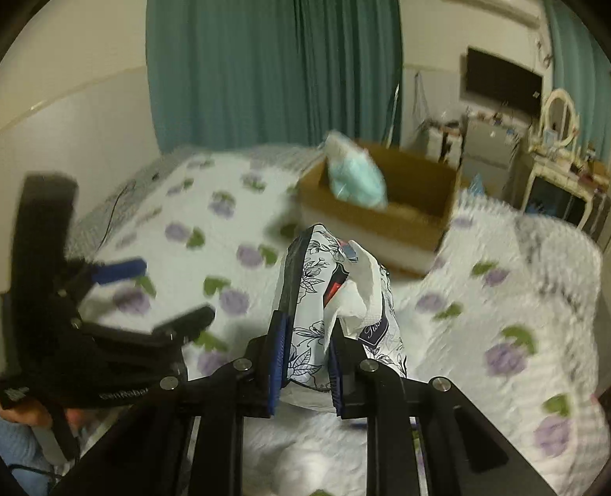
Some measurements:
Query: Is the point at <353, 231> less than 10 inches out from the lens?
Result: no
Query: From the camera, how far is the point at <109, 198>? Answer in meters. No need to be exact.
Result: 0.72 meters
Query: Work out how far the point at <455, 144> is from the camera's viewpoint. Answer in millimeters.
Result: 1370 millimeters
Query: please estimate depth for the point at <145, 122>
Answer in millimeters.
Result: 810 millimeters
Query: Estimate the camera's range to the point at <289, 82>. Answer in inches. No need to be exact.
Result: 69 inches
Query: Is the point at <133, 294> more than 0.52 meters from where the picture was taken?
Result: no
